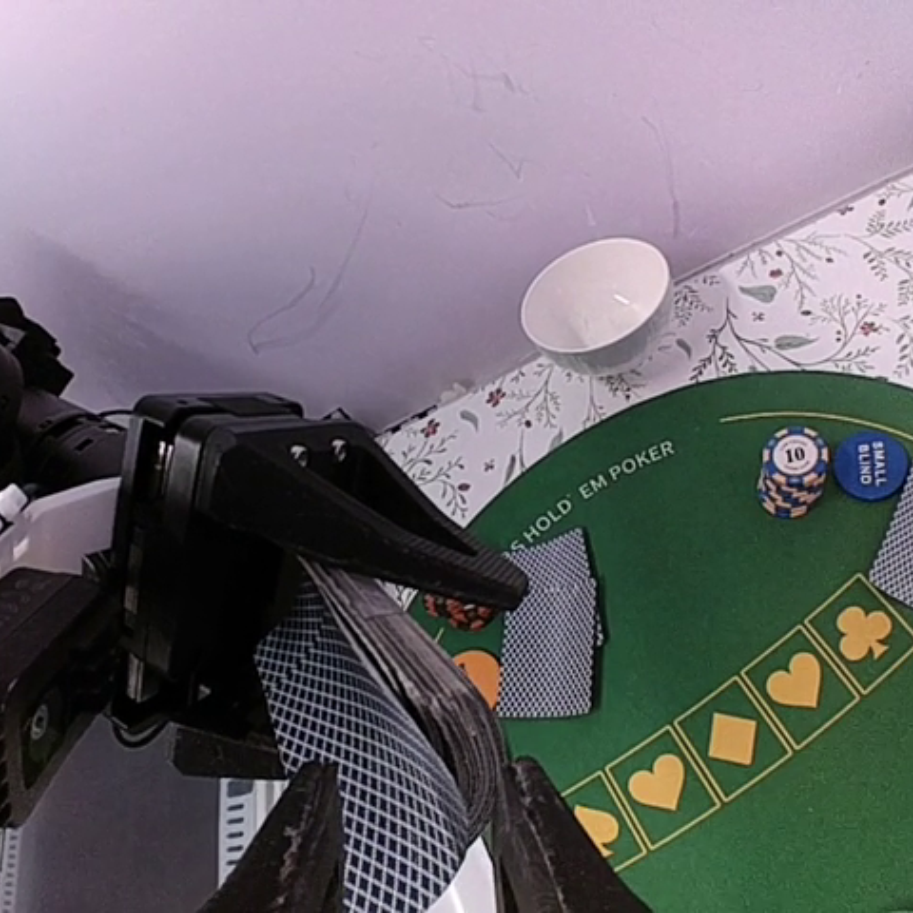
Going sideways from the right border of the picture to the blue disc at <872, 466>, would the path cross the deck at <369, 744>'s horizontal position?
No.
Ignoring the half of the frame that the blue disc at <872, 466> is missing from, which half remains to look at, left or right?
Right.
